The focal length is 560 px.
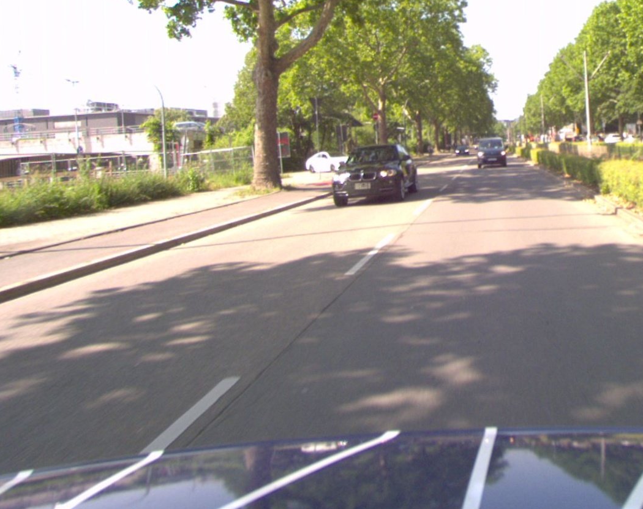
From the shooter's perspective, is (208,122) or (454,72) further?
(208,122)

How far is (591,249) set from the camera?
314 inches

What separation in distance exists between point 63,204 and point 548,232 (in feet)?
43.7

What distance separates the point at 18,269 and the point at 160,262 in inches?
77.5

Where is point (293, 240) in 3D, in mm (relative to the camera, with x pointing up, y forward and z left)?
(303, 11738, 400)

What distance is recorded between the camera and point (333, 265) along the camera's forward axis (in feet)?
28.2

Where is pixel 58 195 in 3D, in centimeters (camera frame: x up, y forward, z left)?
(176, 1774, 661)

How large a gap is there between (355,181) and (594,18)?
56648 mm

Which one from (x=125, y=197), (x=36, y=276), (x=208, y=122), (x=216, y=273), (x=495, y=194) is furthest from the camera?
(x=208, y=122)

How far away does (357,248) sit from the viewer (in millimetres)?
9817

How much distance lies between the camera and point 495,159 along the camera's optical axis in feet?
103

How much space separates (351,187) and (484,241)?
22.0 feet

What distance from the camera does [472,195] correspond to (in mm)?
17837

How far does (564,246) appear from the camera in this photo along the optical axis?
8456 mm

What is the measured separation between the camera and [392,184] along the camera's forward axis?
15.6 metres

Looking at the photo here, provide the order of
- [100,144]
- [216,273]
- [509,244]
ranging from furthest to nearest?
1. [100,144]
2. [216,273]
3. [509,244]

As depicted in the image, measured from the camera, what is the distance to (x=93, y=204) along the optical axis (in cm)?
1925

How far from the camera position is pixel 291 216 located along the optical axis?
1640cm

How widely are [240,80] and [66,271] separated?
48.6 meters

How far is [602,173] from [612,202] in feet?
2.95

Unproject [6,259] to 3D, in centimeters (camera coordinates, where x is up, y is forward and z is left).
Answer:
(7, 1184, 506)

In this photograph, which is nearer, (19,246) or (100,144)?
(19,246)
